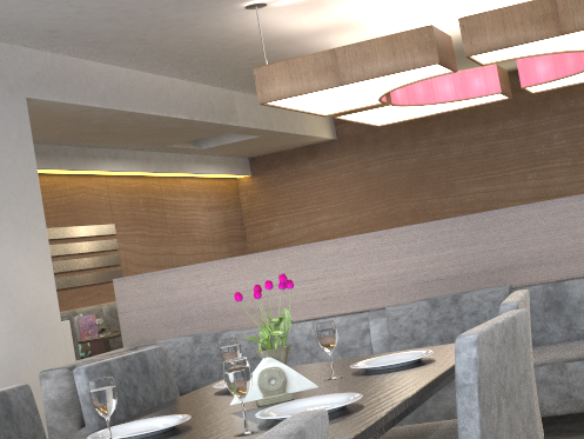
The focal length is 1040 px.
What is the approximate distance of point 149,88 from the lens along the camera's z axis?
307 inches

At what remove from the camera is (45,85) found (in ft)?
21.5

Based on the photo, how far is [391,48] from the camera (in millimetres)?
5961

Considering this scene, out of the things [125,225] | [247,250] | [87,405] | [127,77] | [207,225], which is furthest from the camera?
[247,250]

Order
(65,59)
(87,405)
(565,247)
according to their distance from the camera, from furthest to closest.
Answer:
1. (65,59)
2. (565,247)
3. (87,405)

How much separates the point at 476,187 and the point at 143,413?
8812mm

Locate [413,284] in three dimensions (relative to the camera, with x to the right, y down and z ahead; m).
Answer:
(0.62, 0.33, 5.26)

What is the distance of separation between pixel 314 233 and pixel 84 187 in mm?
3343

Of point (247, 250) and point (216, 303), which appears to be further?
point (247, 250)

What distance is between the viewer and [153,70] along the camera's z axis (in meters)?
7.75

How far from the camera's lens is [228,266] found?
5.64 metres

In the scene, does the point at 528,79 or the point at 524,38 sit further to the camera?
the point at 528,79

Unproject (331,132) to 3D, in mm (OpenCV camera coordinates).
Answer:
(445, -965, 11474)

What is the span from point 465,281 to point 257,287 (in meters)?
2.88

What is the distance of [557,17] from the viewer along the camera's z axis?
561 cm

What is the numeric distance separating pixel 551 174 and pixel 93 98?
5469mm

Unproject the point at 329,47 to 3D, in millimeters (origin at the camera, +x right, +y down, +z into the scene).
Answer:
(292, -1327, 7987)

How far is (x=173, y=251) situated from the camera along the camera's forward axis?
34.1 feet

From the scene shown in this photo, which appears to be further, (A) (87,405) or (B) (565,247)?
(B) (565,247)

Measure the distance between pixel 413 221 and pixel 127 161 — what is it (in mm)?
3375

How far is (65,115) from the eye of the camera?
722 cm

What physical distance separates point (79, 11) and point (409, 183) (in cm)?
605

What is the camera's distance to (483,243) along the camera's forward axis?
5118 mm
